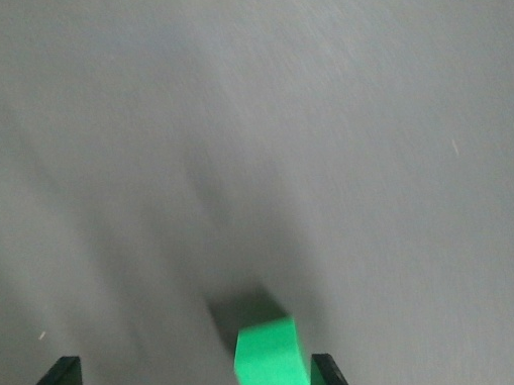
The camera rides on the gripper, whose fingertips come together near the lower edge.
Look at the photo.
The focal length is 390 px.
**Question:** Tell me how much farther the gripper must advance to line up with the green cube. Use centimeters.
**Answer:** Moving straight along its axis, the tool tip reaches the level of the green cube after 3.8 centimeters.

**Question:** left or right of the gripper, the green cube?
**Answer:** To line up with the green cube, the gripper must shift right.

